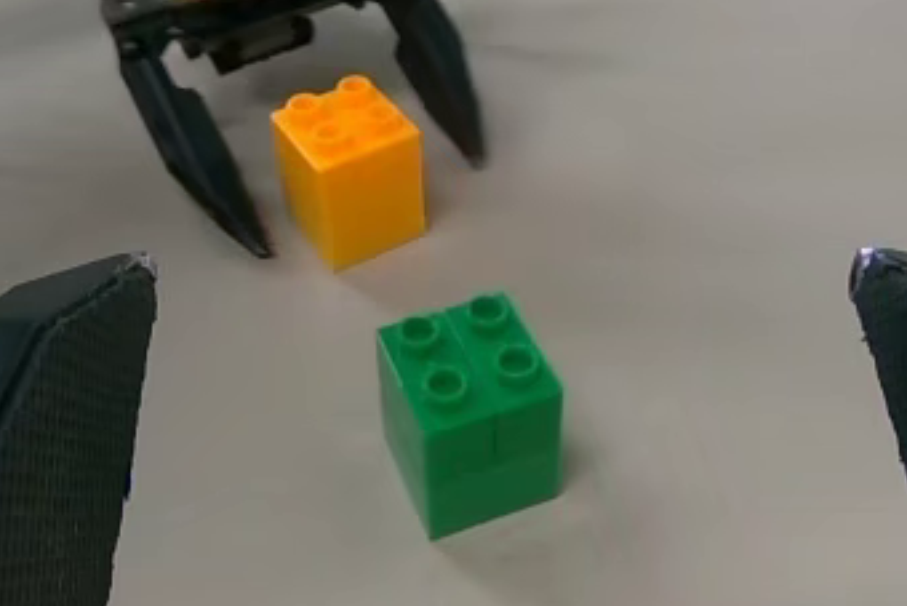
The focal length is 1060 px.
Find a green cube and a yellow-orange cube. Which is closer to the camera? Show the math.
Green cube: at (468, 385), depth ≈ 20.2 cm
Yellow-orange cube: at (350, 158), depth ≈ 26.5 cm
Depths: 20.2 < 26.5
Closer: green cube
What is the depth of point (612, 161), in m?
0.31
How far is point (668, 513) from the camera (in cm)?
21.7
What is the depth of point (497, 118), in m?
0.33
